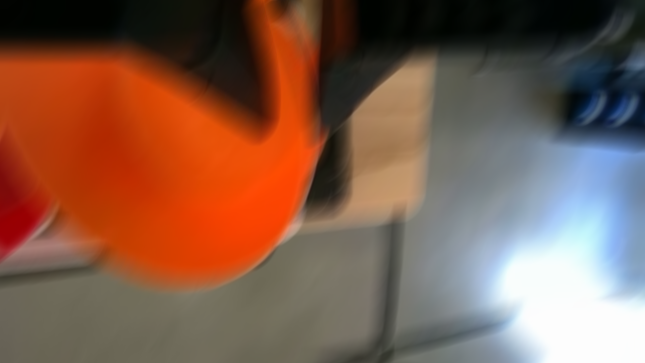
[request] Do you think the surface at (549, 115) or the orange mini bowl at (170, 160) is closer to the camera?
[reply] orange mini bowl at (170, 160)
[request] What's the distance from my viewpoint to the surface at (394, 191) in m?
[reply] 0.4
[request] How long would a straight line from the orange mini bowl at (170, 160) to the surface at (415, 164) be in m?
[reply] 0.3
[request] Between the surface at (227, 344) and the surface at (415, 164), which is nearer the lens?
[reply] surface at (415, 164)
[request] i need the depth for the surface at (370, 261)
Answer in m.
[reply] 1.5
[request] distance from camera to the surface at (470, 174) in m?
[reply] 1.6
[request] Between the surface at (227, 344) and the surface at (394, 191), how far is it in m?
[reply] 1.3
